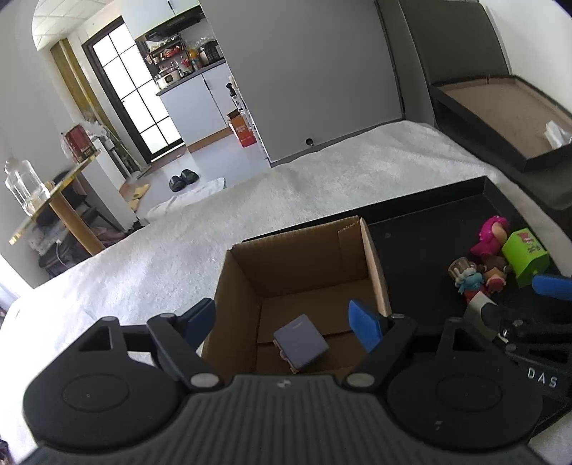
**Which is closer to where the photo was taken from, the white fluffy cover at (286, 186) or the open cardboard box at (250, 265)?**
the open cardboard box

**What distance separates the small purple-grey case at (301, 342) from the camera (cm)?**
22.1 centimeters

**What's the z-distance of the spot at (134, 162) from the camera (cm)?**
258.7 centimeters

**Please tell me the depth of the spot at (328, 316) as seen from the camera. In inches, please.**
10.9 inches

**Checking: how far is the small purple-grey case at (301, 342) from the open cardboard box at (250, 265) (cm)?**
10.3 centimeters

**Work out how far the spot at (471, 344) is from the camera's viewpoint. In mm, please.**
72 millimeters

